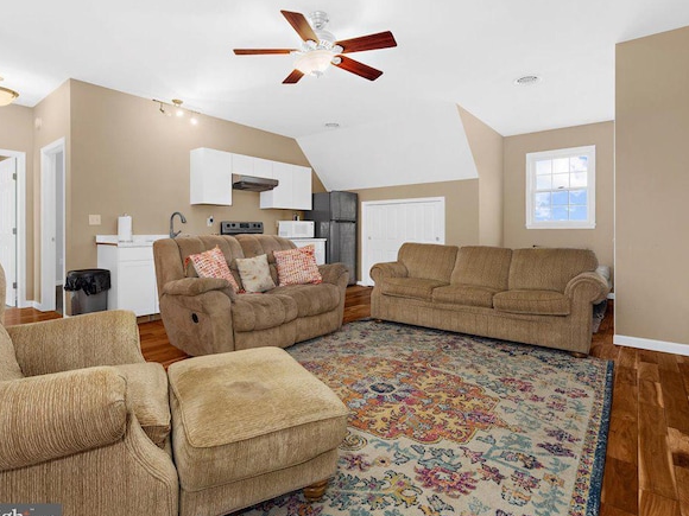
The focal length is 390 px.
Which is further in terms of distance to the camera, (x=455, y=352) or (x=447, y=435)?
(x=455, y=352)

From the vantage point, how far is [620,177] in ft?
11.1

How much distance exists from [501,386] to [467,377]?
225mm

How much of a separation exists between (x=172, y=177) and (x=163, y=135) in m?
0.53

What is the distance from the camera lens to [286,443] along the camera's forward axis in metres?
1.28

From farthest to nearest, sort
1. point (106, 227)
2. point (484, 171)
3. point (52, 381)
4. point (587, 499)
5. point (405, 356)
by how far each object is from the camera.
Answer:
point (484, 171), point (106, 227), point (405, 356), point (587, 499), point (52, 381)

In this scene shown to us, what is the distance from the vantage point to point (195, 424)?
123cm

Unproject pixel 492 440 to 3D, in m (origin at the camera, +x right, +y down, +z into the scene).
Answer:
(0.72, 0.89, 1.89)

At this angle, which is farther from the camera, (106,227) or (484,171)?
(484,171)

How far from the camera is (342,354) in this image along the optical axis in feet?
10.3

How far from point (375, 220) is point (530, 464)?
5.69 metres

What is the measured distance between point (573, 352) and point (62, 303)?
5519 mm

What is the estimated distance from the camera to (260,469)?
49.6 inches

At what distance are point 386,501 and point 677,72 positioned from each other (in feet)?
12.9

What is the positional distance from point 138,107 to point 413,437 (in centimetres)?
477

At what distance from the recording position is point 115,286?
4177 mm

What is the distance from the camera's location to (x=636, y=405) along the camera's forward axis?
2.26 metres

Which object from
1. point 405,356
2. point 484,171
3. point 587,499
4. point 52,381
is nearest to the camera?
point 52,381

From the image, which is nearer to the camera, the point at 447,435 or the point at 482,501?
the point at 482,501

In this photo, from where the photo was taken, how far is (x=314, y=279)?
3.78 m

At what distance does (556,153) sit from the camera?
20.3 ft

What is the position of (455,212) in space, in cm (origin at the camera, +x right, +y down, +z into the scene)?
(180, -74, 623)

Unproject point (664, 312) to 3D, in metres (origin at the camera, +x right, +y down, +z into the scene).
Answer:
(2.69, 0.46, 3.22)
